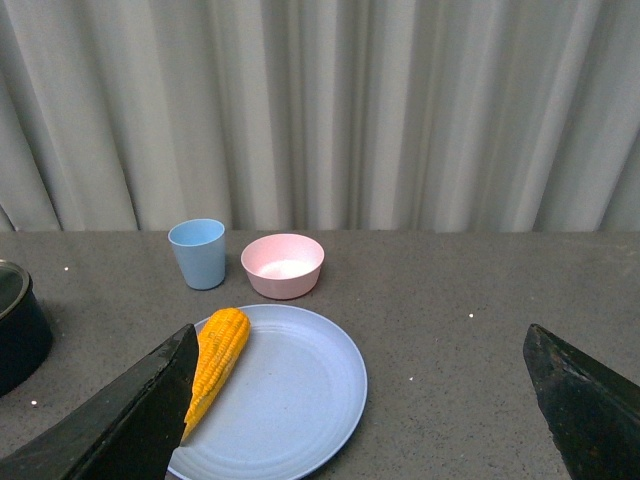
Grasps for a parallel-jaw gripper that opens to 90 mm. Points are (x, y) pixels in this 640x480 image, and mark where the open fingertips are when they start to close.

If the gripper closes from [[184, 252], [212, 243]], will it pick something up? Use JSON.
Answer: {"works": false, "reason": "misses"}

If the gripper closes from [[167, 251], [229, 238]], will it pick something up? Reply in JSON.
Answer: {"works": true}

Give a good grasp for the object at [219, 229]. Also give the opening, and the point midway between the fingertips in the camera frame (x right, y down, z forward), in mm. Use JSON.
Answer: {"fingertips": [[167, 254], [231, 242]], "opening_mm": 90, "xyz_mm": [-172, 5, 569]}

